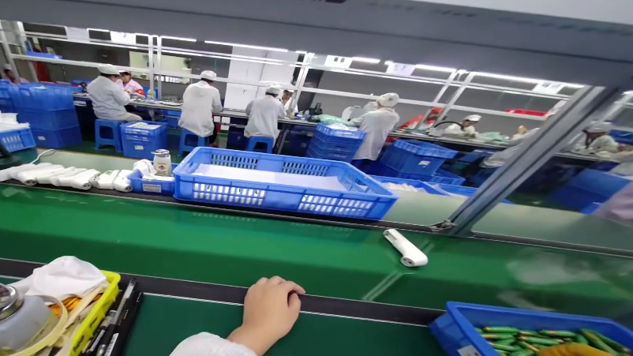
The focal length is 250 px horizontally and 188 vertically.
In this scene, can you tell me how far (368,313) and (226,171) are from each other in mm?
735

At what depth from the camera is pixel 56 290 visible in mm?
192

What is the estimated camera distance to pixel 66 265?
0.206m

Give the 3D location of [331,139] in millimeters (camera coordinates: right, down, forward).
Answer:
(126, -573, 3297)

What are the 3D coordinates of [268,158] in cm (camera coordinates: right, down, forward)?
(-18.7, -10.3, 100.7)

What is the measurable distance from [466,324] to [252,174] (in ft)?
2.564

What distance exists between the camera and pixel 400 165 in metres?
4.034

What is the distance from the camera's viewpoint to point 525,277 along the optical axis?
1.703m

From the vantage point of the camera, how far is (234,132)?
4.517m

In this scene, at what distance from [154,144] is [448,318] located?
3.370m

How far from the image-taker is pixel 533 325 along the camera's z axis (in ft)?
1.541

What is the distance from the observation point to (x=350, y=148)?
3.560 metres

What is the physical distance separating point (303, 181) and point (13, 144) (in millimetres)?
1161

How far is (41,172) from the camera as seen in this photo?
19.80 inches

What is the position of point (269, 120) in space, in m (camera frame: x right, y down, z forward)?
(-0.607, -0.958, 3.323)

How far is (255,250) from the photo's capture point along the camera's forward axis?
67.7cm
